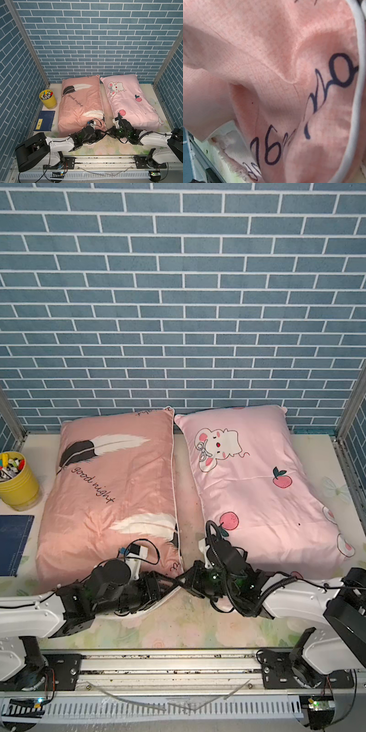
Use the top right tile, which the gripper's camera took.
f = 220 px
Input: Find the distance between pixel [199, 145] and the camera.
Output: 22.1 in
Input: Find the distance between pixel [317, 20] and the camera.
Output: 3.7 in
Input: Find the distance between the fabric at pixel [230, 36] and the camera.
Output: 4.3 in
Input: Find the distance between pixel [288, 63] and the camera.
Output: 4.3 in
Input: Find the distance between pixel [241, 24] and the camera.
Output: 4.0 in
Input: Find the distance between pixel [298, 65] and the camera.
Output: 4.2 in
